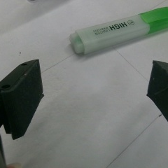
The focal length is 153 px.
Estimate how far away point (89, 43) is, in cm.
14.2
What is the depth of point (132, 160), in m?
0.110
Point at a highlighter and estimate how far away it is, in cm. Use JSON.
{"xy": [124, 29], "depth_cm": 15.2}
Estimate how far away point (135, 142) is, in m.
0.116
